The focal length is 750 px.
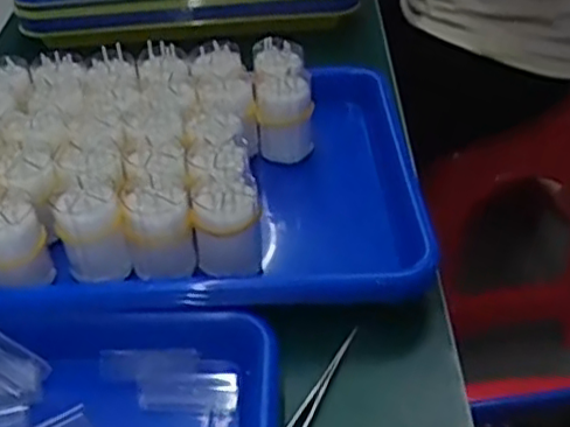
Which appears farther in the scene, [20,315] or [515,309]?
[515,309]

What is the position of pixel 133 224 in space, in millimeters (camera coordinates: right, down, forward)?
(-88, 6, 434)

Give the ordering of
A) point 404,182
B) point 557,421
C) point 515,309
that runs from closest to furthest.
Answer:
point 404,182
point 557,421
point 515,309

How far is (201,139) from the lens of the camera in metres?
0.487

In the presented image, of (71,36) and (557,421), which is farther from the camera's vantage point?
(71,36)

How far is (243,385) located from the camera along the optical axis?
410mm

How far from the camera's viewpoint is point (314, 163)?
58.0 centimetres

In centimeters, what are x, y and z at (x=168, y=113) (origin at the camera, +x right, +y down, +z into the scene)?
(-8.1, -6.9, 51.7)

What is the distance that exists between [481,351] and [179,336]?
120.1 cm

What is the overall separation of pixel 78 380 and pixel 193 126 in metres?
0.184

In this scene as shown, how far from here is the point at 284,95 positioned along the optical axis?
0.537 m

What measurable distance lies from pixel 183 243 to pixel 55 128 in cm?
12.7

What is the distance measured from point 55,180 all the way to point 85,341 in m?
0.101

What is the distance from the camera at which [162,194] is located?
439mm

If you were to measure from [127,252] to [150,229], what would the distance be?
41mm

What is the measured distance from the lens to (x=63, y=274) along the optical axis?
471mm

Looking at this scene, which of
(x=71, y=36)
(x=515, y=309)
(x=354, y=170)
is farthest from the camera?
(x=515, y=309)

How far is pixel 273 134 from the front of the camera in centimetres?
56.3

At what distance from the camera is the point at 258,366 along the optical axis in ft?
1.337

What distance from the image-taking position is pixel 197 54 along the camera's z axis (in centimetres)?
58.6

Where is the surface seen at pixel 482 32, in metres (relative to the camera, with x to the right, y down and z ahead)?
(0.297, -0.273, 1.127)

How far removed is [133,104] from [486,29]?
2.444 feet

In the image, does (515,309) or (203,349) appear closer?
(203,349)
